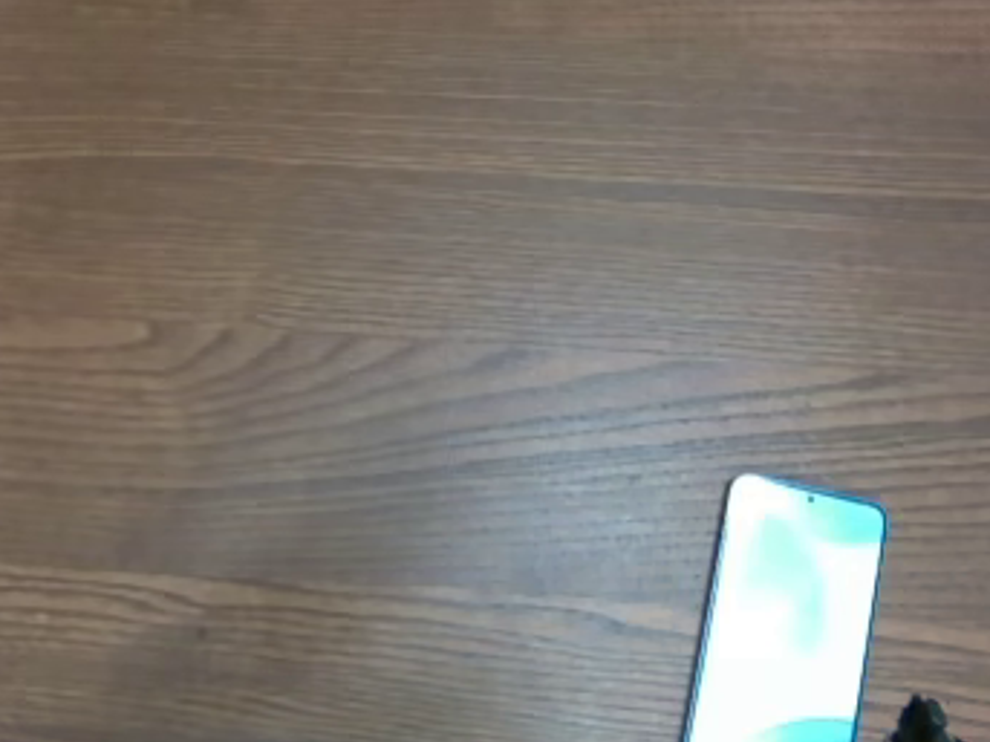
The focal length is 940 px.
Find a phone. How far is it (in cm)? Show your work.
Location: (777, 679)
Edges: (702, 645), (864, 673)
Apparent span = sqrt((864 - 702)^2 + (673 - 645)^2) = 164 px
Physical span ≈ 7.5 cm
Depth = focal length * physical span / apparent span = 940 * 7.5 / 164 = 43.0 cm
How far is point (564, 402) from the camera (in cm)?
45.9
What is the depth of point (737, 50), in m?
0.496
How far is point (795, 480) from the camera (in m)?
0.454
